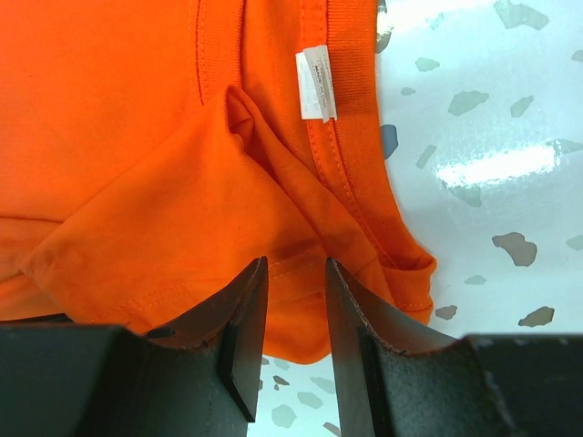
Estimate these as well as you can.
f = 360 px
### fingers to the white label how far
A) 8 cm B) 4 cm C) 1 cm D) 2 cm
A) 8 cm

